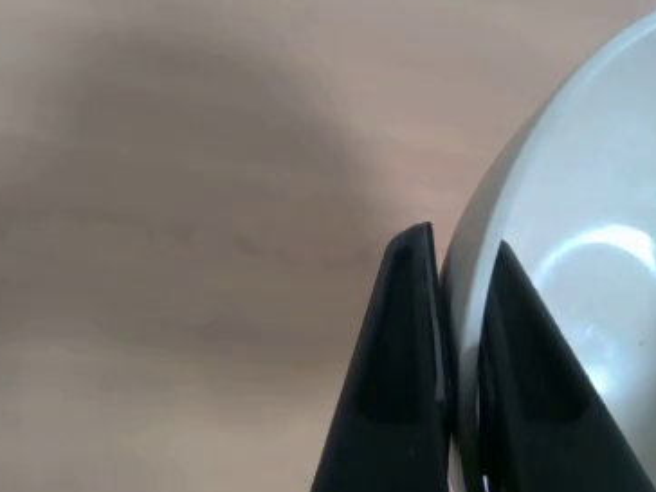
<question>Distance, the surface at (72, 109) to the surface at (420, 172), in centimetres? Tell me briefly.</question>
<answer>Close to 13.8 cm.</answer>
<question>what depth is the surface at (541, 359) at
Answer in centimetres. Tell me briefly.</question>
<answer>Close to 7.5 cm.</answer>
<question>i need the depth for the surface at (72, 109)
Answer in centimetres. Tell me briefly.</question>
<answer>It's 21.7 cm away.</answer>
